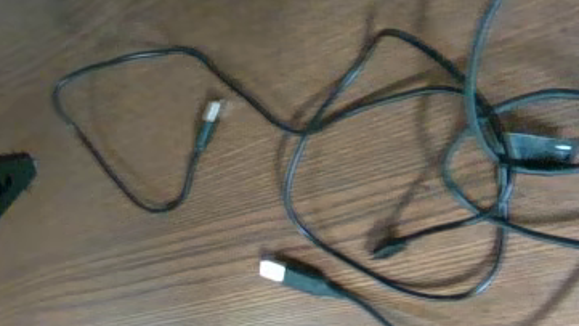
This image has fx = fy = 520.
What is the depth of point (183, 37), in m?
0.31
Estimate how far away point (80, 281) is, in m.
0.40
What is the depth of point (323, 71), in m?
0.28
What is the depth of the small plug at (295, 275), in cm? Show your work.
True span ≈ 5.3 cm
Opposite edges: (259, 263), (343, 291)
Span in the image = √((343 − 259)² + (291 − 263)²) = 89 px
Depth = focal length × true span ÷ span in the image = 520 × 5.3 ÷ 89 = 31.0 cm
